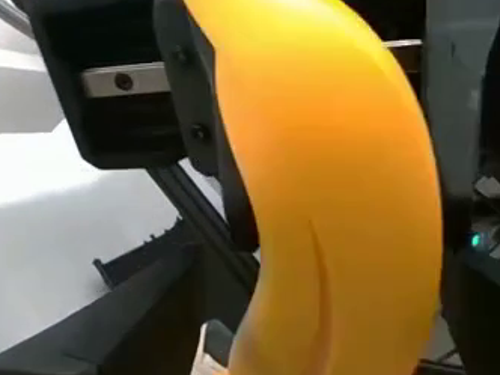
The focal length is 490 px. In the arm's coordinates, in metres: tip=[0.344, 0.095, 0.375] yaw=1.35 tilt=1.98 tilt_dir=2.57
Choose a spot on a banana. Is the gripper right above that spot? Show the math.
Banana: at (321, 115)
Where the gripper would land: (329, 261)
Error right in the image ≈ 0.007 m
Error up in the image ≈ -0.053 m, after correcting for the viewing angle (in raw pixels, the point is above the landing spot)
Image right, in the arm's axes = (cos(yaw), sin(yaw)) = (cos(1.35), sin(1.35)) = (0.219, 0.976)
Image up, in the arm's axes = (-sin(yaw), cos(yaw)) = (-0.976, 0.219)
Move = error right × image right + error up × image up = 0.007 × (0.219, 0.976) + (-0.053) × (-0.976, 0.219) = (0.053, -0.005) m
New position = tip + move = (0.344, 0.095) + (0.053, -0.005) = (0.397, 0.090) m
Distance to move = √(0.053² + (-0.005)²) = 0.053 m
Lined up (within 0.02 m)? 0.053 ≥ 0.02, so no
